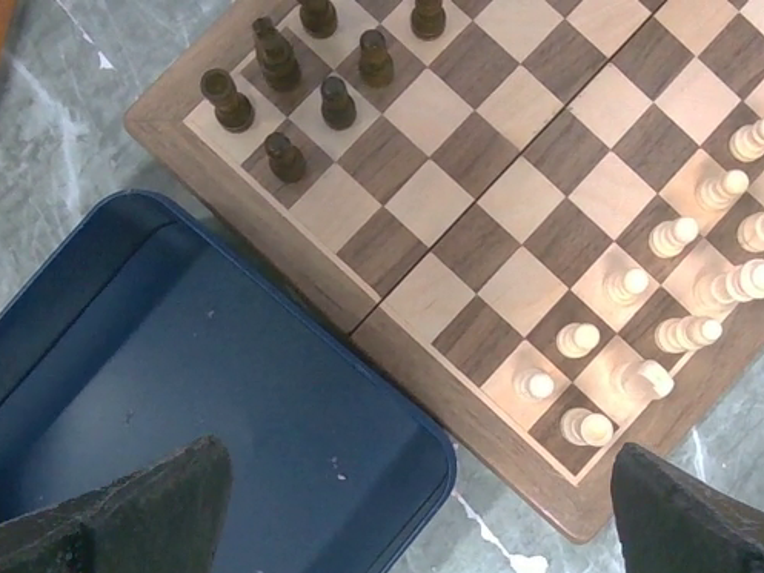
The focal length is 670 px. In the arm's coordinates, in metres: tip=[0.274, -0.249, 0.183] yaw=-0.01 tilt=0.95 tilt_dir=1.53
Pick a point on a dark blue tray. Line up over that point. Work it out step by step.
Dark blue tray: pixel (146, 352)
Going straight down, the gripper lands at: (416, 431)
Gap right in the image ~ -0.129 m
Gap up in the image ~ 0.037 m
Image right, in the arm's axes = (cos(yaw), sin(yaw)) = (cos(-0.01), sin(-0.01)) = (1.000, -0.010)
Image up, in the arm's axes = (-sin(yaw), cos(yaw)) = (0.010, 1.000)
Move = gap right * image right + gap up * image up = -0.129 * (1.000, -0.010) + 0.037 * (0.010, 1.000) = (-0.129, 0.038) m
Target = tip + move = (0.274, -0.249) + (-0.129, 0.038) = (0.145, -0.211) m
Length of the move = sqrt((-0.129)**2 + 0.038**2) = 0.134 m
Lined up before the move (within 0.02 m)? 0.134 >= 0.02, so no
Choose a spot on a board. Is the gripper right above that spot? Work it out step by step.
Board: pixel (535, 145)
Going straight down, the gripper lands at: (416, 431)
Gap right in the image ~ 0.053 m
Gap up in the image ~ 0.133 m
Image right, in the arm's axes = (cos(yaw), sin(yaw)) = (cos(-0.01), sin(-0.01)) = (1.000, -0.010)
Image up, in the arm's axes = (-sin(yaw), cos(yaw)) = (0.010, 1.000)
Move = gap right * image right + gap up * image up = 0.053 * (1.000, -0.010) + 0.133 * (0.010, 1.000) = (0.054, 0.132) m
Target = tip + move = (0.274, -0.249) + (0.054, 0.132) = (0.328, -0.117) m
Length of the move = sqrt(0.054**2 + 0.132**2) = 0.143 m
Lined up (within 0.02 m)? 0.143 >= 0.02, so no
